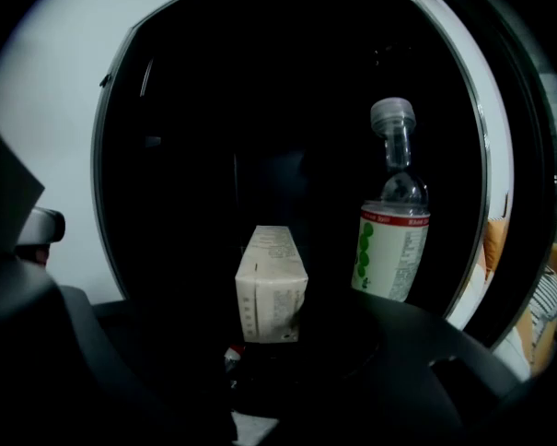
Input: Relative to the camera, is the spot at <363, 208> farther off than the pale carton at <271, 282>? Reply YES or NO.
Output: YES.
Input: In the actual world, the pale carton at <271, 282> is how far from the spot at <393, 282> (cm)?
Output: ~10.9 centimetres.
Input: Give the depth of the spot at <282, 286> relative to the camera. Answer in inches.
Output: ~2.9 inches.
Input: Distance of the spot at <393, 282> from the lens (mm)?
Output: ~98 millimetres.
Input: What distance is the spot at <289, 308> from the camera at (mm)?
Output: ~80 millimetres.
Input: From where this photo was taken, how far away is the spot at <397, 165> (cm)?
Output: ~9.2 centimetres.
